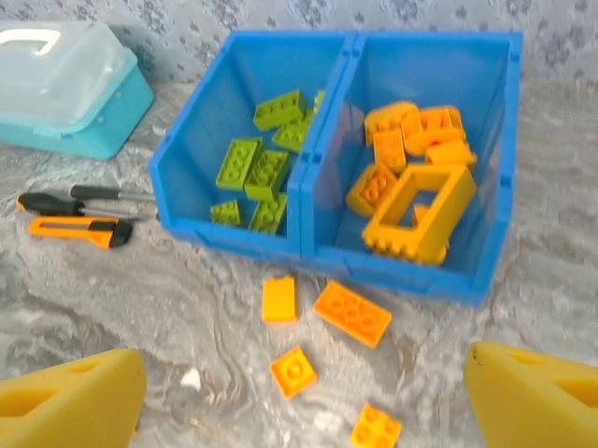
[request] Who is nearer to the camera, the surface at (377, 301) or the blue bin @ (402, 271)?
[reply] the blue bin @ (402, 271)
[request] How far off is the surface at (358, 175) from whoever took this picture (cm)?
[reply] 41.3 cm
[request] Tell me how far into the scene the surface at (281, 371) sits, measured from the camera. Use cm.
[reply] 32.2 cm
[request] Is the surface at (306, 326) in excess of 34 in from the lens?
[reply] no
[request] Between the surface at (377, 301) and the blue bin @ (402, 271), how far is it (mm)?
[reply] 61 mm
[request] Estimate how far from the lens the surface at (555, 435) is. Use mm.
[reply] 63 mm
